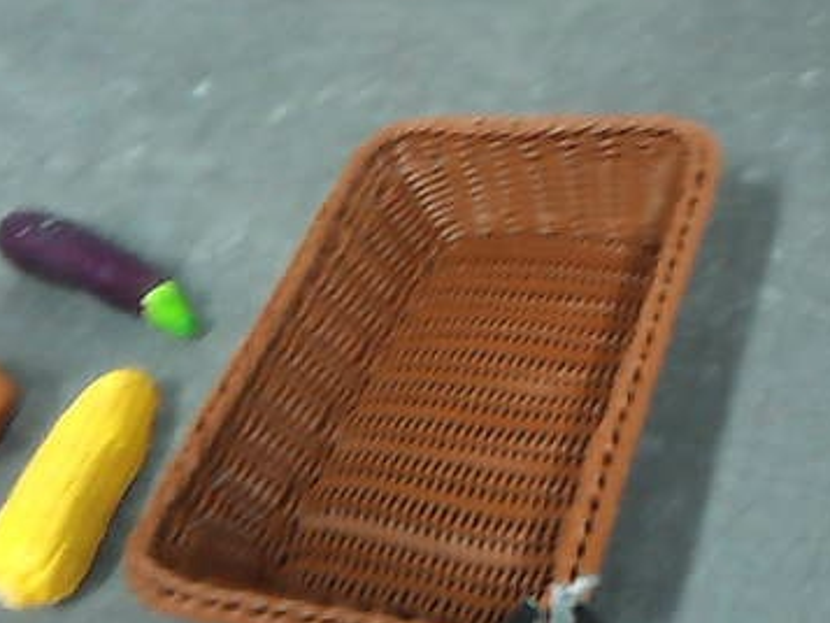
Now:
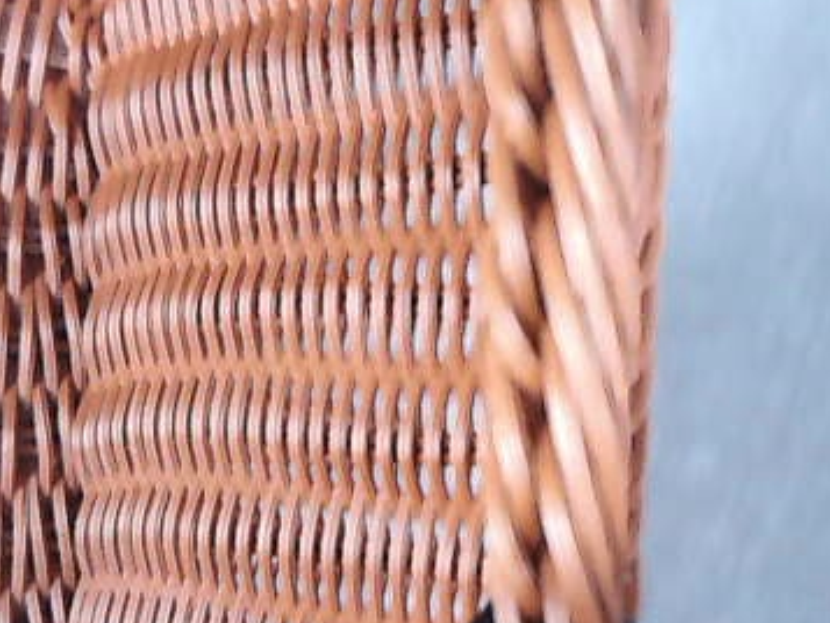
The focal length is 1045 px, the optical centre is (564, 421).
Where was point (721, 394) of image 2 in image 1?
hidden
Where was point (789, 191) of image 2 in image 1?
hidden
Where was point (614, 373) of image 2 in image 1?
moved
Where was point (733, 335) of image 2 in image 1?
hidden
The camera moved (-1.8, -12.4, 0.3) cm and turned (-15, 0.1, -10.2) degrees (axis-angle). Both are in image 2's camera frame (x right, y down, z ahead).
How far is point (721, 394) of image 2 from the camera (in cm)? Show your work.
In image 1: hidden, so can't triangulate
Depth by eye ≈ 46.3 cm
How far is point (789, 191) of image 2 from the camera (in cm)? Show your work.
In image 1: hidden, so can't triangulate
Depth by eye ≈ 50.3 cm
